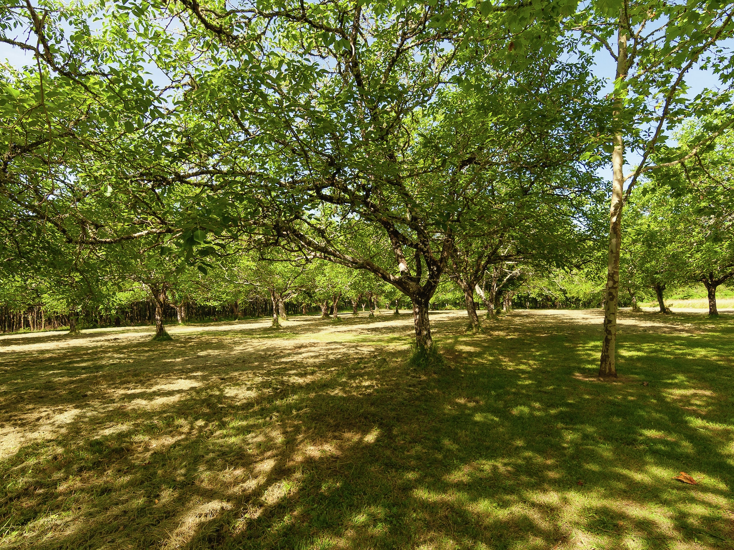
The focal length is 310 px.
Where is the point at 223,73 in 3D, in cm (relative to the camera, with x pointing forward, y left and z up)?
(570, 272, 382)

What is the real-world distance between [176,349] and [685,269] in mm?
35543

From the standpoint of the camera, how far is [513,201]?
999 cm

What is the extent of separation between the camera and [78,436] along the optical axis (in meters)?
6.33

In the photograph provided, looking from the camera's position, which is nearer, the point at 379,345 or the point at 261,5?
the point at 261,5

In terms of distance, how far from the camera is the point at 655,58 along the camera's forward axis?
7.73 meters

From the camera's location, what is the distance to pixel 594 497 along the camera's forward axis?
4.43 m

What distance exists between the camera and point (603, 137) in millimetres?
7350

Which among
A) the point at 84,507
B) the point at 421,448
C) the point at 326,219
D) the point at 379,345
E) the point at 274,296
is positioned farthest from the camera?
the point at 274,296

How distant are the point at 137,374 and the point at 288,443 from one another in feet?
30.7

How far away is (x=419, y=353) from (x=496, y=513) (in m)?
7.54

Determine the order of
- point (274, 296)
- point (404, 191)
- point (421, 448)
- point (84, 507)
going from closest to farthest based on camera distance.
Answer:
1. point (84, 507)
2. point (421, 448)
3. point (404, 191)
4. point (274, 296)

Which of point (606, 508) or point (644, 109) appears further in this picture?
point (644, 109)

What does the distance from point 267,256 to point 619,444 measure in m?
18.5

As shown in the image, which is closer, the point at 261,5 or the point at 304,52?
the point at 261,5

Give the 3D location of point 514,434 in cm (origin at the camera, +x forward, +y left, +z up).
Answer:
(633, -299, -325)

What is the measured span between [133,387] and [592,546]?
12.1m

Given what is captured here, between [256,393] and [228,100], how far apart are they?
7.78 metres

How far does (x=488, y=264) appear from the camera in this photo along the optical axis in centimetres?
1810

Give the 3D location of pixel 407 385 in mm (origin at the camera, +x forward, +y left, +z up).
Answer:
(9497, -1220, -3427)

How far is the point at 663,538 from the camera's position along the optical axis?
3.74 m

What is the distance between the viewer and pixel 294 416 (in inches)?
289

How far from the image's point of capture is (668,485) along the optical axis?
183 inches
